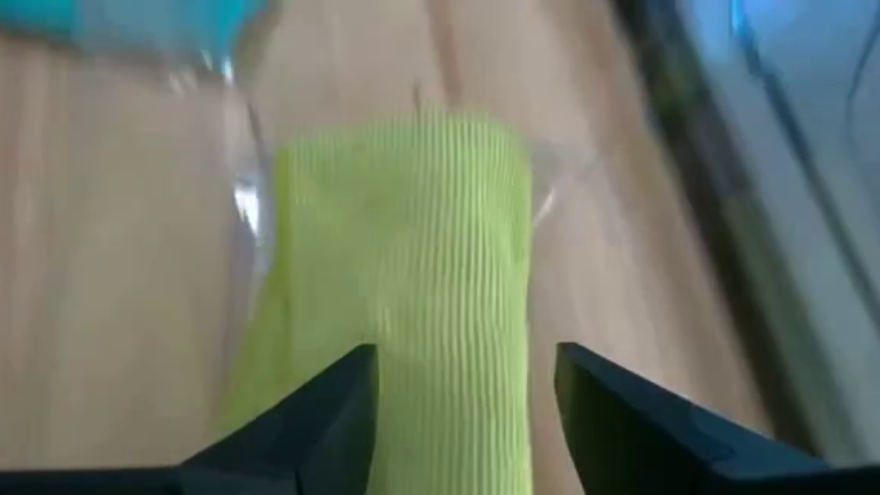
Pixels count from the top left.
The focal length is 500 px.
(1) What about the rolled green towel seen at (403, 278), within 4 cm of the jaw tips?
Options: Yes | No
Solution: Yes
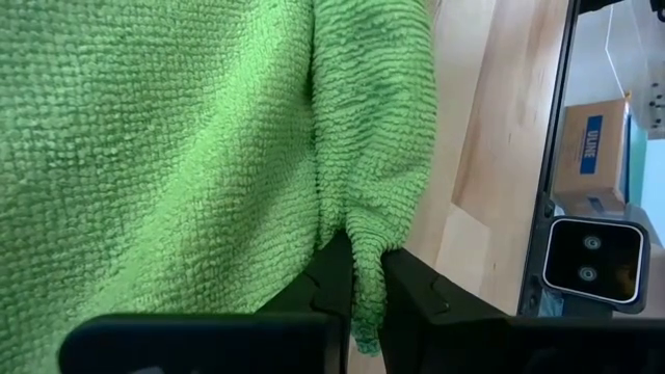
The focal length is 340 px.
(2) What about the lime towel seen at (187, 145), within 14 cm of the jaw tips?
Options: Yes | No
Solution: Yes
